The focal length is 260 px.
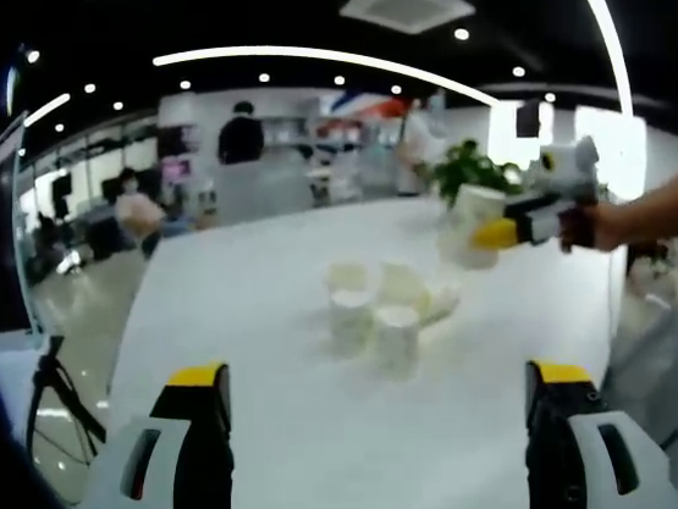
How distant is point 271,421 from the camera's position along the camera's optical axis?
0.255m

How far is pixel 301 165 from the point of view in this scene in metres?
1.205

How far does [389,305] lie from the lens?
34.8 cm

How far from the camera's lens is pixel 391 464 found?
0.198 meters

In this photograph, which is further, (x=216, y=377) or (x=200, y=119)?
(x=200, y=119)

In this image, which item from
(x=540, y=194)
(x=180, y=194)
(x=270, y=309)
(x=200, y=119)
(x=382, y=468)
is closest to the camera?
(x=382, y=468)

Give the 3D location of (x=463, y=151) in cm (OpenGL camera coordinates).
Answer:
(44.4, 37.8, -81.6)

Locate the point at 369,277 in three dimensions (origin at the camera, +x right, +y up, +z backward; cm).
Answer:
(6.8, -5.2, -57.7)

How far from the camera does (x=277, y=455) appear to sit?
21.2 centimetres

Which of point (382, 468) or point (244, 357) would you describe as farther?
point (244, 357)

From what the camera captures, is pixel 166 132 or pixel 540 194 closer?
pixel 540 194

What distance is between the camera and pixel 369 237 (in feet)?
2.738

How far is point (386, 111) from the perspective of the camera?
17.561 ft

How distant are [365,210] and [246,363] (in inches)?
36.95

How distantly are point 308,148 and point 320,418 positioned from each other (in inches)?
198.45

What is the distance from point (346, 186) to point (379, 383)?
2680 millimetres

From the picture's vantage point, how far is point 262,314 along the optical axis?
462mm

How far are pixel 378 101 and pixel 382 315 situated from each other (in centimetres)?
614.3

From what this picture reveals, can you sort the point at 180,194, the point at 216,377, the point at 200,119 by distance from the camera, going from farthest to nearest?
the point at 200,119 → the point at 180,194 → the point at 216,377

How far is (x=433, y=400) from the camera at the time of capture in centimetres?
26.9

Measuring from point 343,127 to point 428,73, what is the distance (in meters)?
2.144

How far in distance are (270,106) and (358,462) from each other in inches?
211.27

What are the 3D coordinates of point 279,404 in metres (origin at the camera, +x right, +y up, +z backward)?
(-0.079, -0.185, -0.280)
